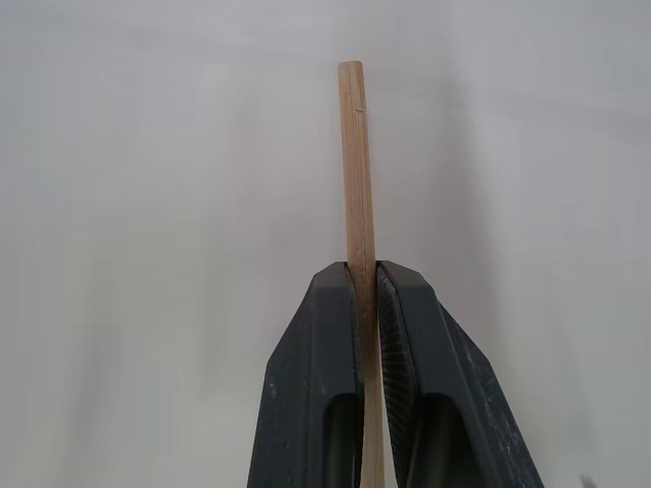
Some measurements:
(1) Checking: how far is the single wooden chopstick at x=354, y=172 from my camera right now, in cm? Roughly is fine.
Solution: 10 centimeters
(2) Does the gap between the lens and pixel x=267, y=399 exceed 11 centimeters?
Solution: no
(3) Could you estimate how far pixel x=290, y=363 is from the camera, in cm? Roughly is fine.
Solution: 6 centimeters
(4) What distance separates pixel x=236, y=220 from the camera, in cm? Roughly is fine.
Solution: 14 centimeters
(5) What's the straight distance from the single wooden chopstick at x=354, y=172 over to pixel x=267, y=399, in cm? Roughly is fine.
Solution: 6 centimeters
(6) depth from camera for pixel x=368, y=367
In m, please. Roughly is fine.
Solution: 0.09 meters
